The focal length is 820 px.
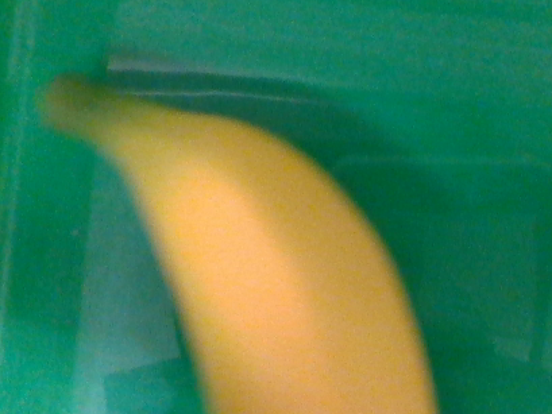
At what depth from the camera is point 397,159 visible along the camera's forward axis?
158 mm

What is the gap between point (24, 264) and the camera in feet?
0.536

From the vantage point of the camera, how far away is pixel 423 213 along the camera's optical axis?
6.21 inches

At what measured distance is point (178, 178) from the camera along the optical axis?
14.2cm

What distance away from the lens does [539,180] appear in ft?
0.511

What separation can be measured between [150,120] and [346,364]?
0.055m

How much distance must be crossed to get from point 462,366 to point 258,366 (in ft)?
0.150

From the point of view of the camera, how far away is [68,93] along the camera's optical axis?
158 millimetres

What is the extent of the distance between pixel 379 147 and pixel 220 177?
3.6cm

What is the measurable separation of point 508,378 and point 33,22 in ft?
0.373

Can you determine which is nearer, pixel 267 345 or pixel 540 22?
pixel 267 345

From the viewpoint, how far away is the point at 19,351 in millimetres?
164

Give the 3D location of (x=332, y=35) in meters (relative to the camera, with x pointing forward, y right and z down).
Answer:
(0.158, 0.011, -0.032)

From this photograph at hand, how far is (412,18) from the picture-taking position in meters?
0.157

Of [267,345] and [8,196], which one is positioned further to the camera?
[8,196]

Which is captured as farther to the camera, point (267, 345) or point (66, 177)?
point (66, 177)

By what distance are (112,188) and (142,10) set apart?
3.4 cm

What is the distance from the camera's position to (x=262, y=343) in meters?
0.134

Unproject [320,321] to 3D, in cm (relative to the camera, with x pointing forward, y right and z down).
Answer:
(13.2, 0.7, 1.8)

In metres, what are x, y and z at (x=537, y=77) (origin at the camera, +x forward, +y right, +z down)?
(0.155, 0.049, -0.024)

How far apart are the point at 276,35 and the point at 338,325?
5.9cm
